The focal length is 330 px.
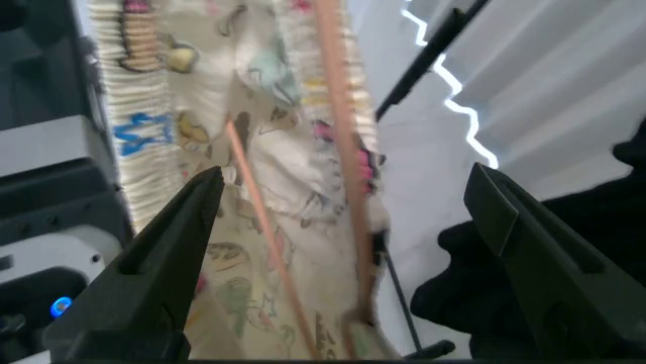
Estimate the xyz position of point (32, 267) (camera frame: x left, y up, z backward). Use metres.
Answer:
(0.274, -0.082, -0.305)

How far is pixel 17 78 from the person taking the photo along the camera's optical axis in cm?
34.8

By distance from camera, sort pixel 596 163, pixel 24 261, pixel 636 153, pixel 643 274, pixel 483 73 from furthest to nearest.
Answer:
pixel 483 73 → pixel 596 163 → pixel 636 153 → pixel 643 274 → pixel 24 261

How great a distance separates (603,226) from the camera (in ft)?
1.607

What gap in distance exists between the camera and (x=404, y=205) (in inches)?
51.05

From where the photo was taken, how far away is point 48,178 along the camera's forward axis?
0.330m

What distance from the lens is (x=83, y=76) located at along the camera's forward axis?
0.363m

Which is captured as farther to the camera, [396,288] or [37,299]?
[396,288]

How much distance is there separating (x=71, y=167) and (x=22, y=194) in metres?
0.055

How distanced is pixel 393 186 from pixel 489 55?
63.1cm

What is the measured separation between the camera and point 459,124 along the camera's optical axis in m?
1.463

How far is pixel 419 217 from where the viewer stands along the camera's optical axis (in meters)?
1.291

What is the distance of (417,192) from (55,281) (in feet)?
3.965

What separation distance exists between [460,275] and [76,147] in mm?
729

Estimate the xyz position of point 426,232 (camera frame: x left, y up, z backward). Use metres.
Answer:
(-0.414, -0.198, -1.274)

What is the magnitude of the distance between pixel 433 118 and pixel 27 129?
55.38 inches

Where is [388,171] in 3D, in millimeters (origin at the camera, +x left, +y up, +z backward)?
(-275, 41, -1332)

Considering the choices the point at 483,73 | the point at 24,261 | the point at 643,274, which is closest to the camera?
the point at 24,261

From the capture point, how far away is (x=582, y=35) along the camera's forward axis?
3.122ft

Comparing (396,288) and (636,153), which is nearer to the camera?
(636,153)

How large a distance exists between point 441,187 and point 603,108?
0.577m

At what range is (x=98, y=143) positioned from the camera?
35.4 centimetres

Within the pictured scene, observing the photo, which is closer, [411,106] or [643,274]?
[643,274]
